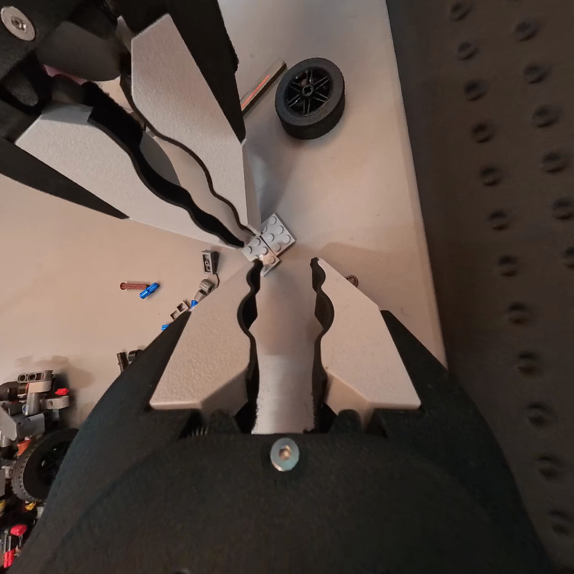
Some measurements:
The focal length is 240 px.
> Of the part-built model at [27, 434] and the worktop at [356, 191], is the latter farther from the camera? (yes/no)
No
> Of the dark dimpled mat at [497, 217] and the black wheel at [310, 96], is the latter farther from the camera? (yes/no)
Yes
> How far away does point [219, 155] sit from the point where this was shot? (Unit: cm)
10.1 cm
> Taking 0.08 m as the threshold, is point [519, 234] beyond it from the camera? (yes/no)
Yes
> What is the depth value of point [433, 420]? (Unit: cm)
5.9 cm
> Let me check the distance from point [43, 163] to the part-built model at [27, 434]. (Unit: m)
0.204 m
